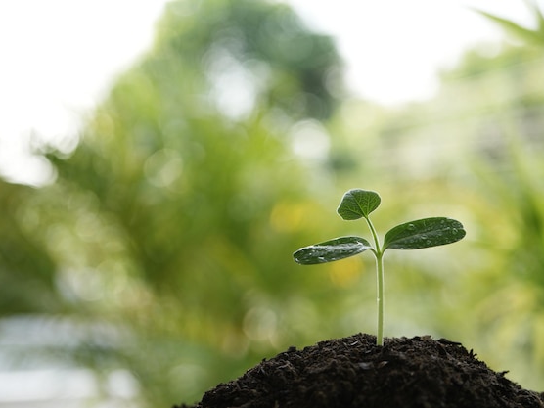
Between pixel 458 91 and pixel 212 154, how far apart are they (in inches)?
132

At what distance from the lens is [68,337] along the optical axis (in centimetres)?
202

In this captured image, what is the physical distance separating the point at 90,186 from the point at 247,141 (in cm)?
53

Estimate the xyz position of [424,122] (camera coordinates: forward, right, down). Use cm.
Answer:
(541, 118, -63)

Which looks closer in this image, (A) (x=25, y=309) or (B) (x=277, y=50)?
(A) (x=25, y=309)

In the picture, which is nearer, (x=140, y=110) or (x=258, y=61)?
(x=140, y=110)

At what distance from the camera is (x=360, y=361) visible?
40 centimetres

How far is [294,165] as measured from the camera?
230 centimetres

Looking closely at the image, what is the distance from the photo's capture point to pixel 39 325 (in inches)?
78.7

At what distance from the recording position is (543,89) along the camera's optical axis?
2.52 metres

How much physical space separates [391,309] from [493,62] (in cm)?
305

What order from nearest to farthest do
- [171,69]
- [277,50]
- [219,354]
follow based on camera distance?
1. [219,354]
2. [171,69]
3. [277,50]

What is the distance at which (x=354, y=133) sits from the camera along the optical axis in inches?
247

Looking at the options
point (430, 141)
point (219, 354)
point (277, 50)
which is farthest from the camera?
point (277, 50)

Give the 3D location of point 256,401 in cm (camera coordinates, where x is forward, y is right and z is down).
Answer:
(39, -1, 11)

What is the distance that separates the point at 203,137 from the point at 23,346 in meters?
0.82

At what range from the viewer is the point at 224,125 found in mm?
2231

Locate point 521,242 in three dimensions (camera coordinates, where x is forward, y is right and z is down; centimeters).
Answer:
(178, 64, 10)

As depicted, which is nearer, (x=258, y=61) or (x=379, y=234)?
(x=379, y=234)

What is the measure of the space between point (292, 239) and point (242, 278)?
184 mm

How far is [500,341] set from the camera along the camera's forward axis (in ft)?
6.35

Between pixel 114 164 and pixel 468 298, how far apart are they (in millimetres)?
1136

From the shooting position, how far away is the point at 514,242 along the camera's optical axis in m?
1.83
